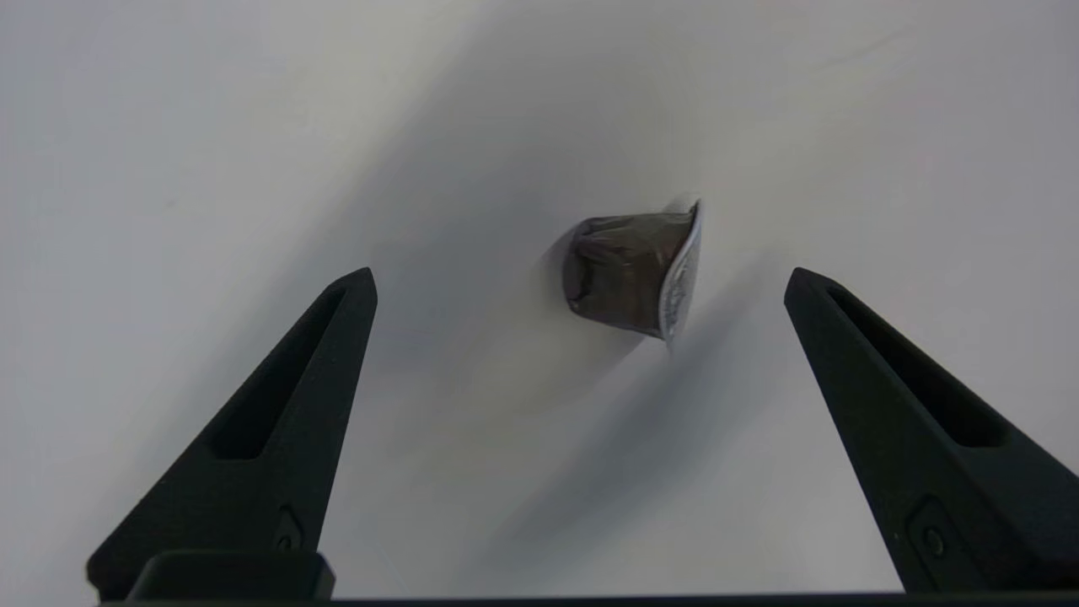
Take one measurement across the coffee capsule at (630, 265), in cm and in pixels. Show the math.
True span ≈ 3.0 cm
Edge pixels: (563, 255), (696, 275)
Span in pixels = √((696 − 563)² + (275 − 255)²) = 134 px
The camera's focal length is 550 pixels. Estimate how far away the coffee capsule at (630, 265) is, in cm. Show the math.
Distance from the camera = focal length × true span ÷ span in pixels = 550 × 3.0 ÷ 134 = 12.3 cm
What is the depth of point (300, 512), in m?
0.08
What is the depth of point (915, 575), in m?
0.08
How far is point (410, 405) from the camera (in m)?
0.15
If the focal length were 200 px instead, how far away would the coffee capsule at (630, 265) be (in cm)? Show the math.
Distance from the camera = focal length × true span ÷ span in pixels = 200 × 3.0 ÷ 134 = 4.5 cm
